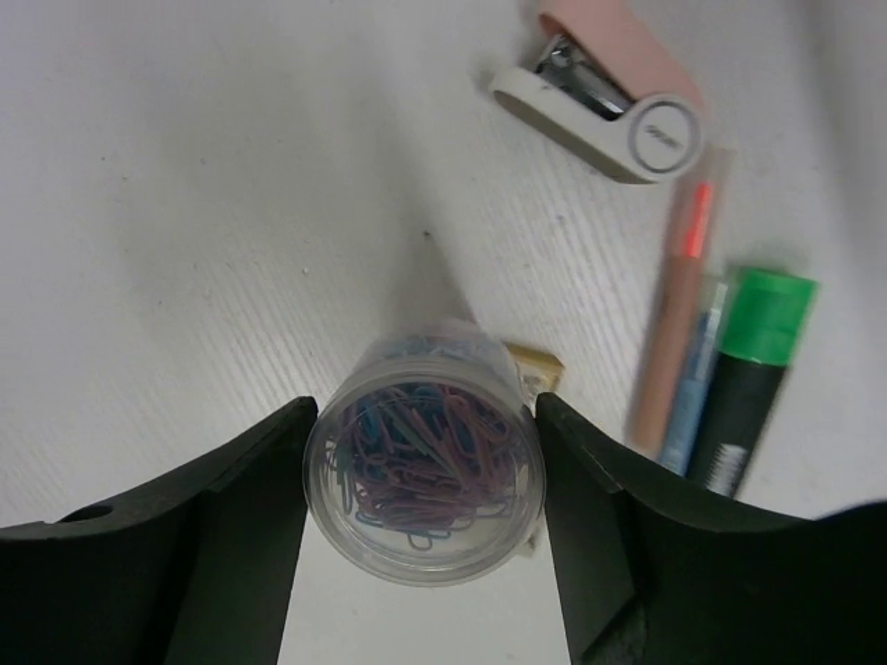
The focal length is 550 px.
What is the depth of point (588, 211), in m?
0.196
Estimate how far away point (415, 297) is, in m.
0.203
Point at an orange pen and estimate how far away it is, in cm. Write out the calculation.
Position in the image: (690, 229)
Opposite edges: (661, 297), (697, 305)
Size in the image = sqrt((697 - 661)^2 + (305 - 297)^2) = 37 px
Actual size: about 1.3 cm
Depth = focal length * actual size / size in the image = 550 * 1.3 / 37 = 19.3 cm
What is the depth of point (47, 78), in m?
0.179
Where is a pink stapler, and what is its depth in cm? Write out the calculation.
Position in the image: (607, 93)
Opposite edges: (548, 44), (701, 144)
Size in the image = sqrt((701 - 548)^2 + (144 - 44)^2) = 183 px
Actual size: about 5.6 cm
Depth = focal length * actual size / size in the image = 550 * 5.6 / 183 = 16.8 cm
